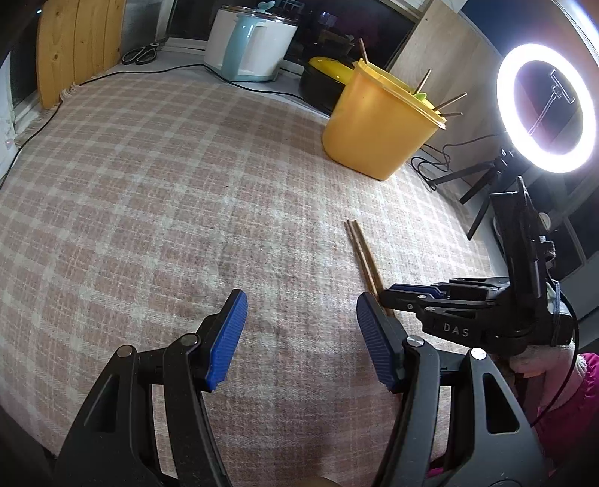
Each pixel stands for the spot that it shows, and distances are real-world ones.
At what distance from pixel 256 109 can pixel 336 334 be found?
33.3cm

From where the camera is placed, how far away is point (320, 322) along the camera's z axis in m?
0.182

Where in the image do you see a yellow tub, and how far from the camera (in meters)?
[378,127], 0.259 meters

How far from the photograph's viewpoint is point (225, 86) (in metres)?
0.337

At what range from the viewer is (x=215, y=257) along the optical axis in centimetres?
17.6

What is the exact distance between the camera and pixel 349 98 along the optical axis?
0.256 m

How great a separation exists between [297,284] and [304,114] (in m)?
0.319

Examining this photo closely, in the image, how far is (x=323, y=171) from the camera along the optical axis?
295 millimetres

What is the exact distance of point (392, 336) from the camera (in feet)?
0.252

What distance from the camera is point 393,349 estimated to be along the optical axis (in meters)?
0.070

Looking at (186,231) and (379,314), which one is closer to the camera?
(379,314)

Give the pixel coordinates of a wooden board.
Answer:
(79, 49)

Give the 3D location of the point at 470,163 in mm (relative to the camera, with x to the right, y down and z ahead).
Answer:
(581, -250, 600)

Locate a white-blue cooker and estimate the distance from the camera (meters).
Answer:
(251, 49), 0.310 meters

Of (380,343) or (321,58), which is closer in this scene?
(380,343)

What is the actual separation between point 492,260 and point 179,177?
63.4 cm

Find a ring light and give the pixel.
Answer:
[547,109]

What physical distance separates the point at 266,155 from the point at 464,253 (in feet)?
1.266

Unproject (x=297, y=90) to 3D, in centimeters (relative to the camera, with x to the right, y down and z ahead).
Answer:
(-0.7, -32.6, 43.9)

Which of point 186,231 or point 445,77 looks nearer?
point 186,231

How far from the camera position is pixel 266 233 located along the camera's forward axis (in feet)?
0.682
